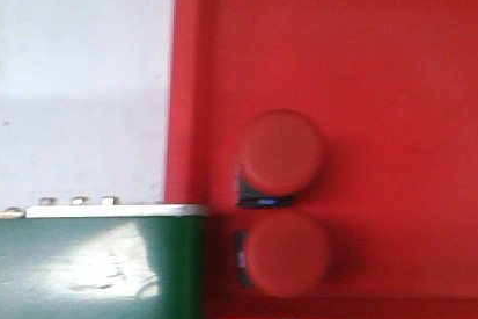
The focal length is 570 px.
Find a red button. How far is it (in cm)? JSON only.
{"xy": [280, 144], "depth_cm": 24.5}
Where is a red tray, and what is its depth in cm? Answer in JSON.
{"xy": [426, 72], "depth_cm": 32.3}
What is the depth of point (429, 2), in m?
0.326
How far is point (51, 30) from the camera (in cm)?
33.1
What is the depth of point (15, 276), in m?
0.249
